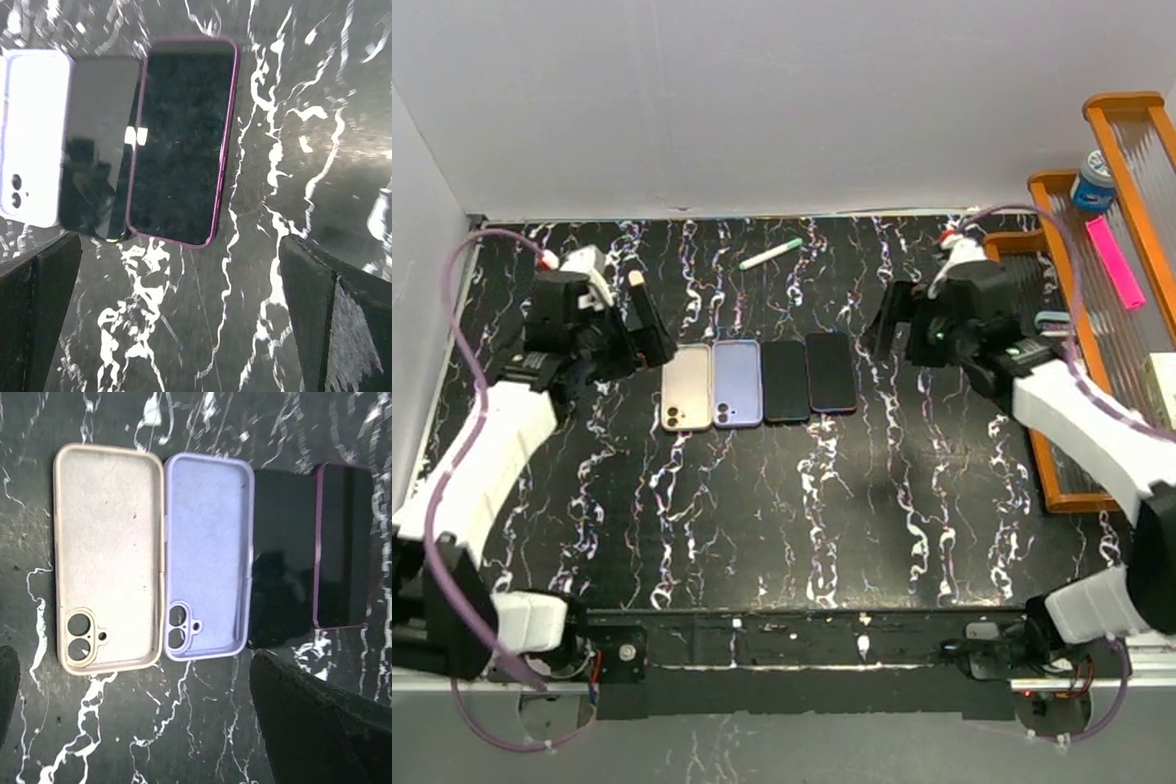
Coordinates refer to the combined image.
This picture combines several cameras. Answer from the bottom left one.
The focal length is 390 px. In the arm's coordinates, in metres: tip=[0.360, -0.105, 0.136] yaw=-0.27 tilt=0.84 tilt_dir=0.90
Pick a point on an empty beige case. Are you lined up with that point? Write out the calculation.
Empty beige case: at (109, 557)
Going straight down, the gripper lands at: (64, 617)
Error right in the image ≈ 0.033 m
Error up in the image ≈ 0.039 m
Image right, in the arm's axes = (cos(yaw), sin(yaw)) = (cos(-0.27), sin(-0.27)) = (0.964, -0.267)
Image up, in the arm's axes = (-sin(yaw), cos(yaw)) = (0.267, 0.964)
Move = error right × image right + error up × image up = 0.033 × (0.964, -0.267) + 0.039 × (0.267, 0.964) = (0.042, 0.029) m
Target = tip + move = (0.360, -0.105) + (0.042, 0.029) = (0.402, -0.076) m
Distance to move = √(0.042² + 0.029²) = 0.051 m
Lined up (within 0.02 m)? 0.051 ≥ 0.02, so no
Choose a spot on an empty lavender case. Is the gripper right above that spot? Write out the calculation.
Empty lavender case: at (208, 557)
Going straight down, the gripper lands at: (64, 617)
Error right in the image ≈ 0.112 m
Error up in the image ≈ 0.040 m
Image right, in the arm's axes = (cos(yaw), sin(yaw)) = (cos(-0.27), sin(-0.27)) = (0.964, -0.267)
Image up, in the arm's axes = (-sin(yaw), cos(yaw)) = (0.267, 0.964)
Move = error right × image right + error up × image up = 0.112 × (0.964, -0.267) + 0.040 × (0.267, 0.964) = (0.119, 0.009) m
Target = tip + move = (0.360, -0.105) + (0.119, 0.009) = (0.479, -0.096) m
Distance to move = √(0.119² + 0.009²) = 0.119 m
Lined up (within 0.02 m)? 0.119 ≥ 0.02, so no
